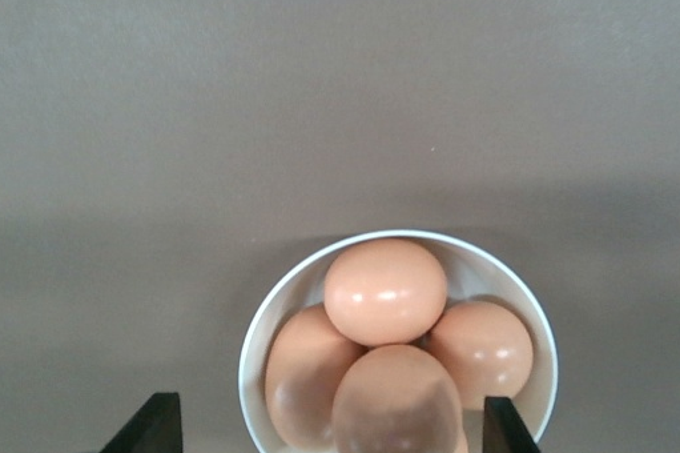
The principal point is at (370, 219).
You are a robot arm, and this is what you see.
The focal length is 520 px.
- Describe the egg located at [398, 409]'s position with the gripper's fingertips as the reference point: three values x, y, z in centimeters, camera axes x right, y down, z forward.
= (1.9, -0.1, -0.6)
